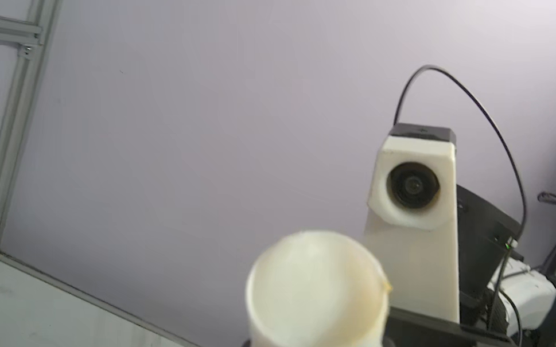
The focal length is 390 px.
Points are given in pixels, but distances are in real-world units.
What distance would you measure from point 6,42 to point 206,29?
0.343 m

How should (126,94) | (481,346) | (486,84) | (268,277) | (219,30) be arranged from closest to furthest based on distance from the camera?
(268,277), (481,346), (486,84), (219,30), (126,94)

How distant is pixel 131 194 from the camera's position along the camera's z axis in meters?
0.787

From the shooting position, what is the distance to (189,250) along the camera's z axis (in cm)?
78.6

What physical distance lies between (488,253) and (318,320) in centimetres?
21.1

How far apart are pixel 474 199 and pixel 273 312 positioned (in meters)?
0.209

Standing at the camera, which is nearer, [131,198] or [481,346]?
[481,346]

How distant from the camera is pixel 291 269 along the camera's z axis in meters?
0.068

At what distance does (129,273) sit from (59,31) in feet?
1.478

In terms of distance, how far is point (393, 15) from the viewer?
62.9 centimetres

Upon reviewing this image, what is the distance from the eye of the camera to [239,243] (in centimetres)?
76.3

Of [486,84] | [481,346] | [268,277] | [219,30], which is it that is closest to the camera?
[268,277]

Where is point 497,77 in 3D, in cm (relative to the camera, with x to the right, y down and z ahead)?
(37.7, -15.5, 61.6)

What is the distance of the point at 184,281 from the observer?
80.0 cm

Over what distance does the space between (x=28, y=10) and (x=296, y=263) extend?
84.6 cm

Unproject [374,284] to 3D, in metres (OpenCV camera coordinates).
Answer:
(0.017, 0.017, 0.065)

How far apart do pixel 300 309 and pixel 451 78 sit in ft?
2.157

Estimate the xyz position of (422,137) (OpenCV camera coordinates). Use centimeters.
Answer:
(6.5, -1.5, 16.6)

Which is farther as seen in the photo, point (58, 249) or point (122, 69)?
point (58, 249)

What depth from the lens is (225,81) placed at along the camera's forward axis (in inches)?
27.86

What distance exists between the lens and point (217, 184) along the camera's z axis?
29.48 inches

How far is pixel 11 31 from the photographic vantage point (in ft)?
2.272

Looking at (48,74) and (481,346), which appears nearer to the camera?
(481,346)
